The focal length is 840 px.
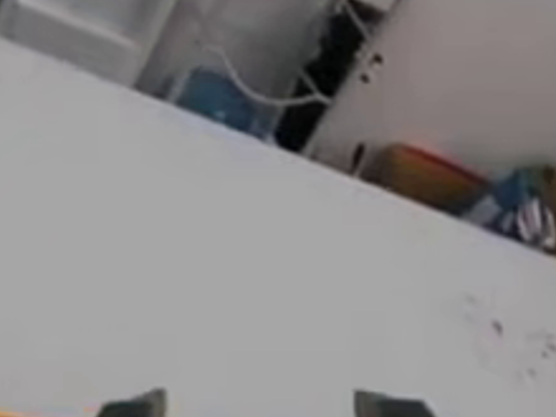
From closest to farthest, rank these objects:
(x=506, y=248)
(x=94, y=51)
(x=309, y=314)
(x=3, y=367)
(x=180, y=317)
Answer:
(x=3, y=367) < (x=180, y=317) < (x=309, y=314) < (x=506, y=248) < (x=94, y=51)

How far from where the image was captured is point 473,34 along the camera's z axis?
2.176 meters

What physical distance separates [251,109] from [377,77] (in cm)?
44.7

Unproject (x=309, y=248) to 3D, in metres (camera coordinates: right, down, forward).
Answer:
(0.020, 0.028, 0.575)

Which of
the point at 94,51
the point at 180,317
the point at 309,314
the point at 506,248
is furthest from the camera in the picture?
the point at 94,51

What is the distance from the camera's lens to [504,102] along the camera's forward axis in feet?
7.625

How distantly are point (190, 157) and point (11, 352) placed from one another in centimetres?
25.5

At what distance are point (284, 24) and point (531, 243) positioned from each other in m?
0.846

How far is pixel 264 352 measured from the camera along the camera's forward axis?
45.6 cm

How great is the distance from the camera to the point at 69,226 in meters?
0.450

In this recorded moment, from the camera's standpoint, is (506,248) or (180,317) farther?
(506,248)

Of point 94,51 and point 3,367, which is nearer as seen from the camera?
point 3,367

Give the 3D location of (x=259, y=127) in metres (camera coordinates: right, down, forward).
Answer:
(-0.047, -0.182, 1.897)

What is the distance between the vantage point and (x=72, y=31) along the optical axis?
5.026 feet

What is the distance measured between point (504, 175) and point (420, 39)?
1.829ft

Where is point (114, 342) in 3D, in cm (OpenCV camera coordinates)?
(-7.9, 6.5, 39.8)

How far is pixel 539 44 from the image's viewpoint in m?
2.236

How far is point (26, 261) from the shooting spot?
1.341 feet

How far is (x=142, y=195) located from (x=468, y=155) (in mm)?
1998

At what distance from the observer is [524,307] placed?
692 millimetres

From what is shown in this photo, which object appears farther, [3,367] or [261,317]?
[261,317]

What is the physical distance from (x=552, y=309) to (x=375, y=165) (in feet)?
5.226

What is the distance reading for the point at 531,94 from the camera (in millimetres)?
2327
